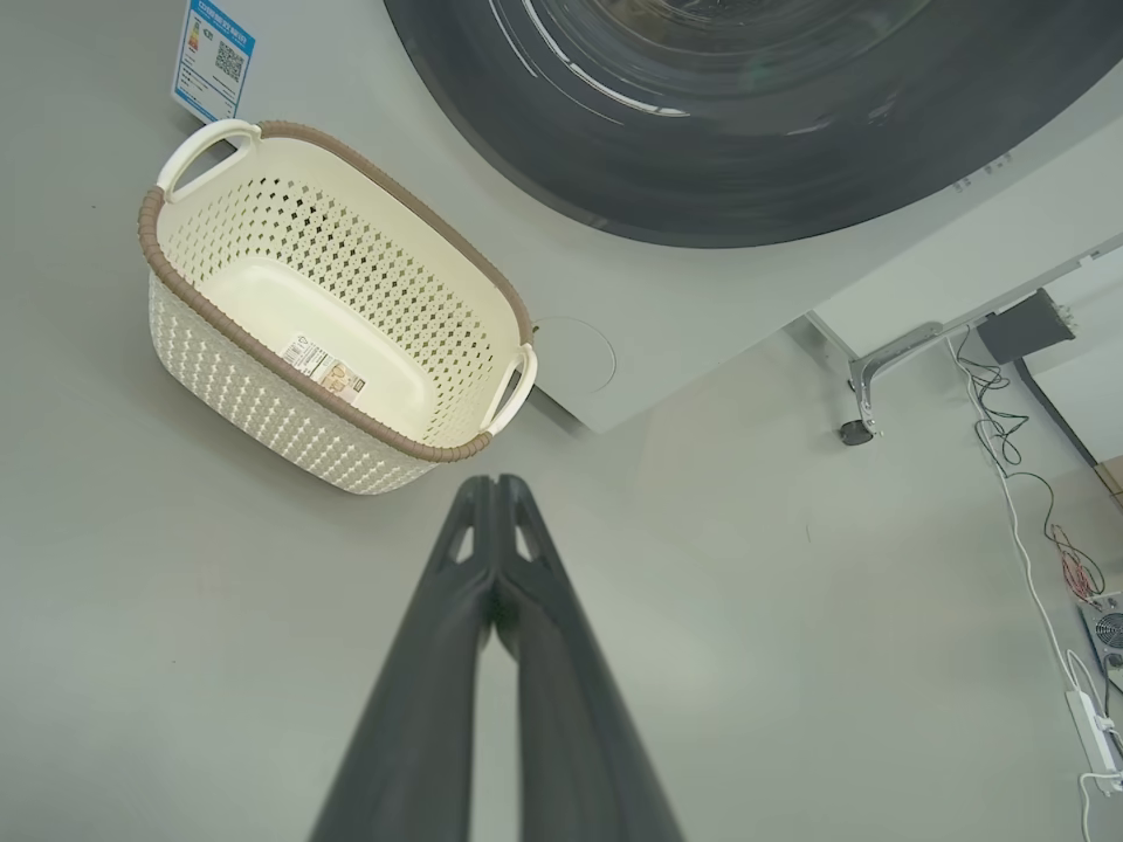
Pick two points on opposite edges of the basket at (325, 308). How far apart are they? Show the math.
Real size ≈ 25.1 cm
Endpoints: (235, 425), (413, 195)
Size in pixels = √((413 − 235)² + (425 − 195)²) = 291 px
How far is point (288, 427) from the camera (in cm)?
41.8
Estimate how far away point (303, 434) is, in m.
0.418
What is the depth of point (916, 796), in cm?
75.8
